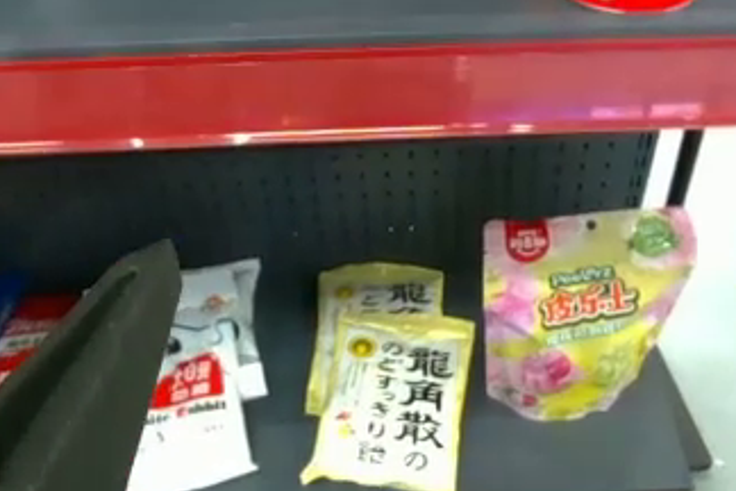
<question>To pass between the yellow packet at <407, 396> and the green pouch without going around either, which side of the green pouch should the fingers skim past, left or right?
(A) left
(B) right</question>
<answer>A</answer>
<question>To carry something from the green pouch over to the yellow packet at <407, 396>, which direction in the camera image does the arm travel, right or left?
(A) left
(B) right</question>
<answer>A</answer>
